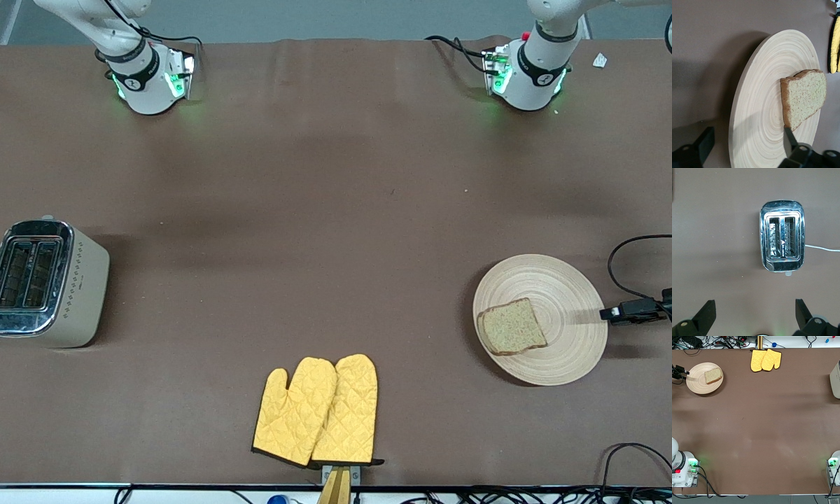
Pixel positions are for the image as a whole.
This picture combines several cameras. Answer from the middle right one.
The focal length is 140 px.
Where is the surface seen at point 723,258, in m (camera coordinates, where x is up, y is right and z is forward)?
(-0.032, -0.158, 0.668)

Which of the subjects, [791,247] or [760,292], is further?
[760,292]

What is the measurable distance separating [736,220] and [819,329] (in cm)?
59.5

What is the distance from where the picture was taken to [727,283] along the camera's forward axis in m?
0.686

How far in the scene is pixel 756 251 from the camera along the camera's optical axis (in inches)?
25.70

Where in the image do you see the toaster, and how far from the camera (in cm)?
(782, 240), 46.3 cm

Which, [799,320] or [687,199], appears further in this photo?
[687,199]

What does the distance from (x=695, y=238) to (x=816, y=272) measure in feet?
1.997

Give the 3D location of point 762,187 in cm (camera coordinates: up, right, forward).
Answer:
(29.0, 3.0, 60.6)

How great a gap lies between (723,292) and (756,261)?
235mm

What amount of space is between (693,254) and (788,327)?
621mm

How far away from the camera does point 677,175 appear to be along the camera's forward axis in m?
0.620

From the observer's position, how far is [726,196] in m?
0.622

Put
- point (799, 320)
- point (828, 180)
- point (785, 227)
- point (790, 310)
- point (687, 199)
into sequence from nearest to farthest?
point (799, 320)
point (785, 227)
point (828, 180)
point (687, 199)
point (790, 310)

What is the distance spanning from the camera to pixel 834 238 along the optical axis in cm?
61.9

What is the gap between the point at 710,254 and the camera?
668mm

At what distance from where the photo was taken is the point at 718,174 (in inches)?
24.00

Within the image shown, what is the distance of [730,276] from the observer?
2.229 feet
